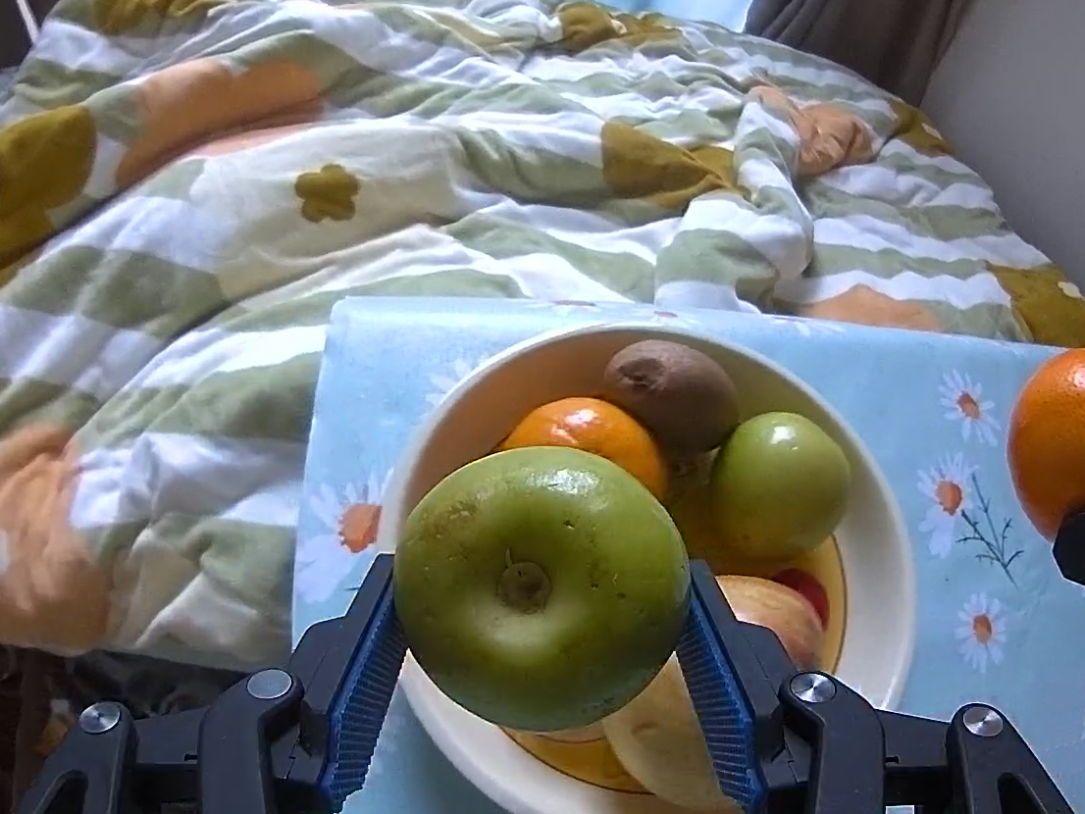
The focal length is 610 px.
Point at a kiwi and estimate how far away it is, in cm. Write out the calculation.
Location: (675, 388)
Edge pixels: (625, 348), (725, 437)
Span in the image = sqrt((725 - 625)^2 + (437 - 348)^2) = 134 px
Physical span: about 4.8 cm
Depth = focal length * physical span / span in the image = 610 * 4.8 / 134 = 21.9 cm
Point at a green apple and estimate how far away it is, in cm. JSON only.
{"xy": [539, 566], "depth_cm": 8.7}
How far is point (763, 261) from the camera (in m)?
0.513
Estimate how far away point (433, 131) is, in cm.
58.6
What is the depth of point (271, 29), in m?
0.563
